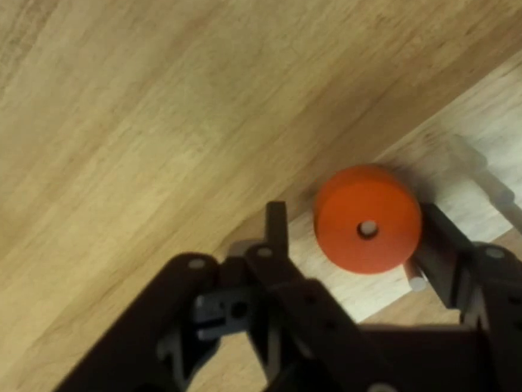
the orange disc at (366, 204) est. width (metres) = 0.036
